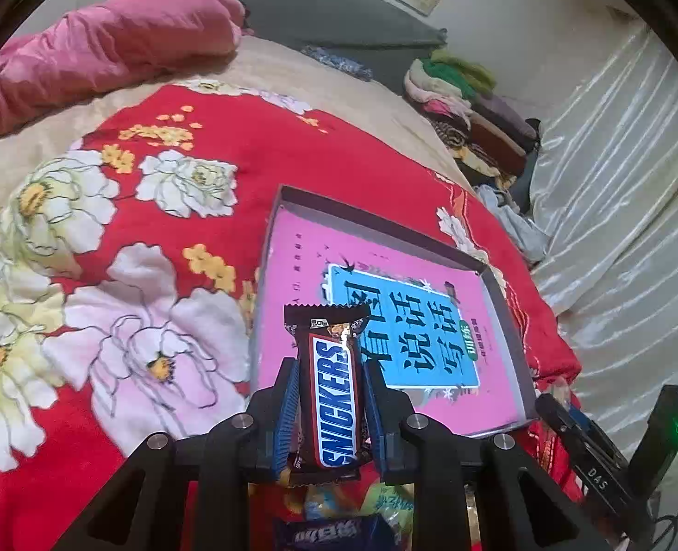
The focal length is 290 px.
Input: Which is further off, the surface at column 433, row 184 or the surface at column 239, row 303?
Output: the surface at column 433, row 184
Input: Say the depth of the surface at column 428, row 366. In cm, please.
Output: roughly 24.0 centimeters
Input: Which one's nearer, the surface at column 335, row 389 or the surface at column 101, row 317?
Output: the surface at column 335, row 389
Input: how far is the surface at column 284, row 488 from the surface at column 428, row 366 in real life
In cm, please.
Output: roughly 16.2 centimeters
